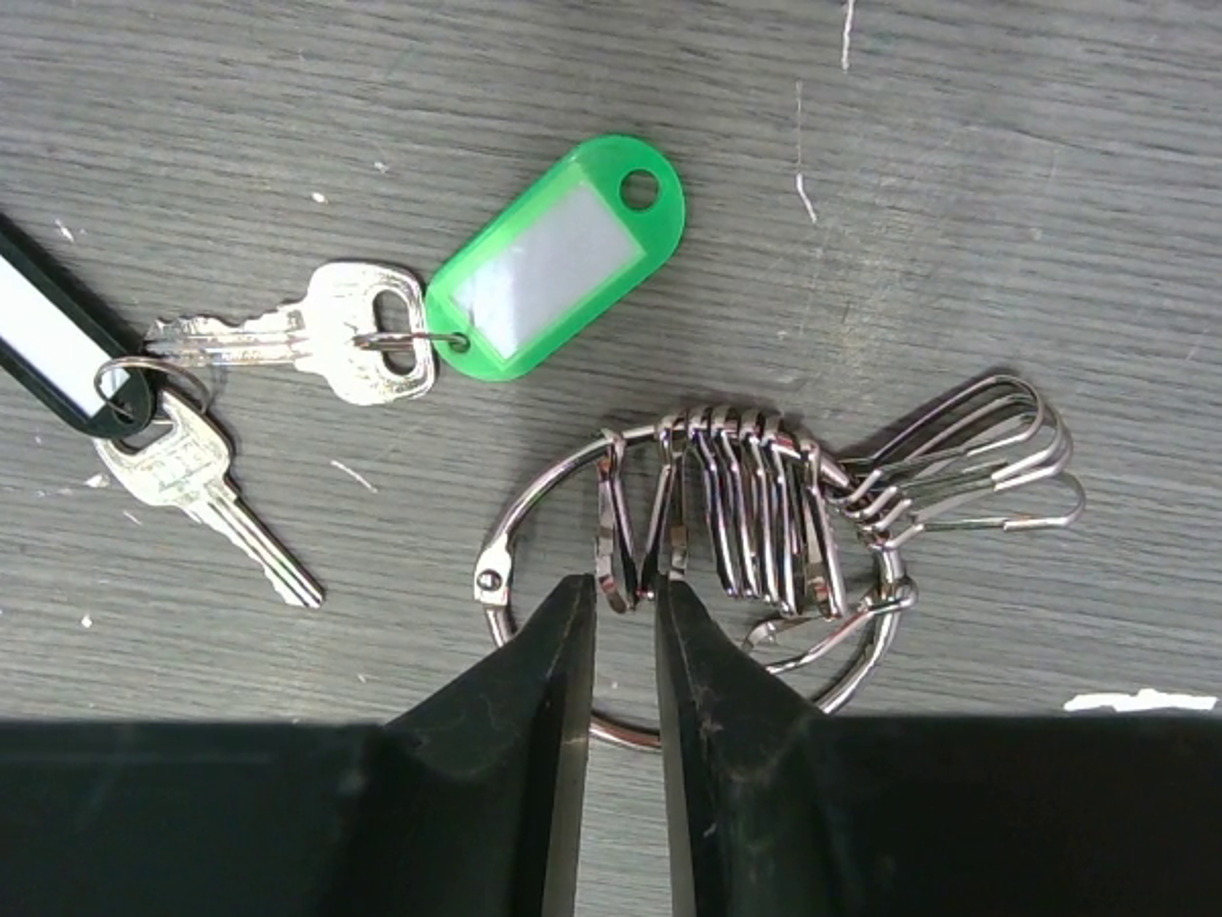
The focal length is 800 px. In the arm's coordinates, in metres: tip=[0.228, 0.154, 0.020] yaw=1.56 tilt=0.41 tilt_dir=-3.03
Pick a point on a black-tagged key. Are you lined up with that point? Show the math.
Black-tagged key: pixel (49, 341)
Where the gripper would land: (623, 586)
Offset right in the picture ≈ -0.100 m
Offset up in the picture ≈ 0.047 m
Picture right, in the arm's axes = (cos(yaw), sin(yaw)) = (cos(1.56), sin(1.56)) = (0.011, 1.000)
Picture up, in the arm's axes = (-sin(yaw), cos(yaw)) = (-1.000, 0.011)
Move = offset right · picture right + offset up · picture up = -0.100 · (0.011, 1.000) + 0.047 · (-1.000, 0.011) = (-0.048, -0.099) m
Target = tip + move = (0.228, 0.154) + (-0.048, -0.099) = (0.180, 0.055) m
Length of the move = √((-0.048)² + (-0.099)²) = 0.110 m
Lined up (within 0.02 m)? 0.110 ≥ 0.02, so no
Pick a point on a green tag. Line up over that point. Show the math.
Green tag: pixel (575, 243)
Where the gripper would land: (623, 586)
Offset right in the picture ≈ -0.007 m
Offset up in the picture ≈ 0.063 m
Picture right, in the arm's axes = (cos(yaw), sin(yaw)) = (cos(1.56), sin(1.56)) = (0.011, 1.000)
Picture up, in the arm's axes = (-sin(yaw), cos(yaw)) = (-1.000, 0.011)
Move = offset right · picture right + offset up · picture up = -0.007 · (0.011, 1.000) + 0.063 · (-1.000, 0.011) = (-0.063, -0.006) m
Target = tip + move = (0.228, 0.154) + (-0.063, -0.006) = (0.165, 0.148) m
Length of the move = √((-0.063)² + (-0.006)²) = 0.063 m
Lined up before the move (within 0.02 m)? 0.063 ≥ 0.02, so no
